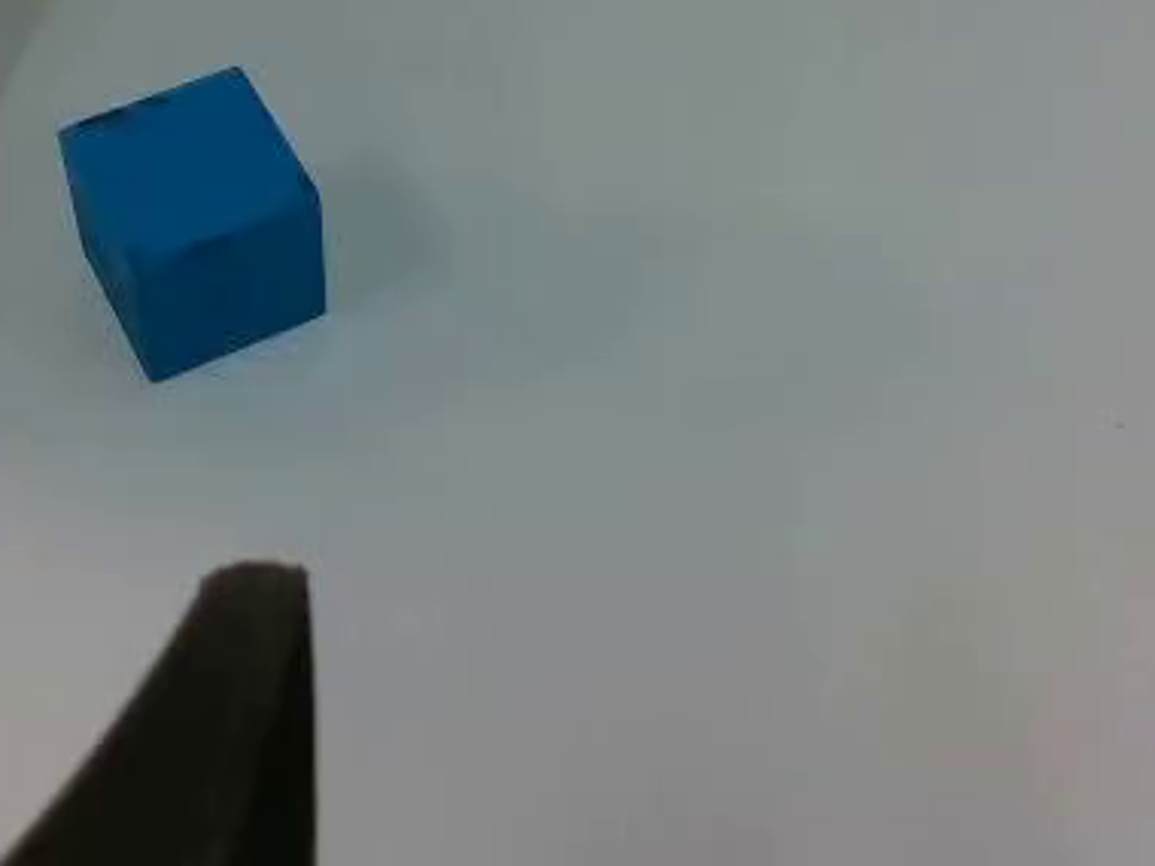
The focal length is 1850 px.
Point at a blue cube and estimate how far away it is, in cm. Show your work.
Location: (196, 205)
Edges: (151, 99), (250, 341)
Apparent size = √((250 − 151)² + (341 − 99)²) = 261 px
Real size ≈ 6.6 cm
Depth = focal length × real size ÷ apparent size = 1850 × 6.6 ÷ 261 = 46.8 cm
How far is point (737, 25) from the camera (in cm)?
54.4
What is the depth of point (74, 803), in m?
0.086
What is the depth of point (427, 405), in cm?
46.0
